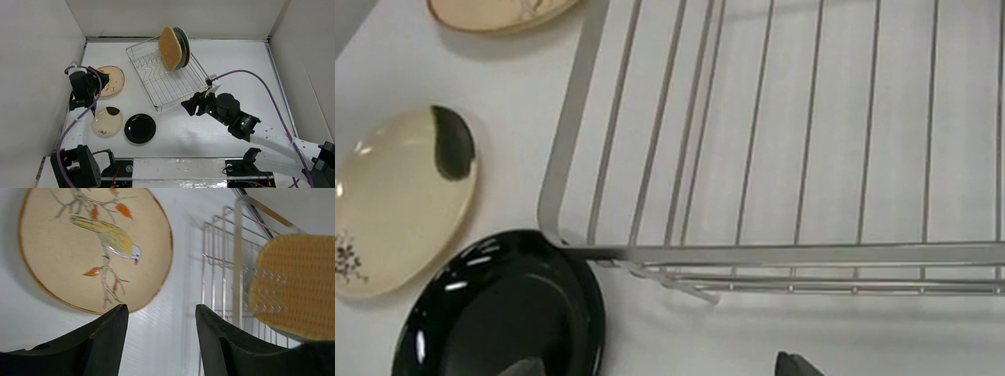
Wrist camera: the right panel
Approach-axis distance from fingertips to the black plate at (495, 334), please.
16.2cm or so.

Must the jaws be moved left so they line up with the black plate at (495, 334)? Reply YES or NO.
YES.

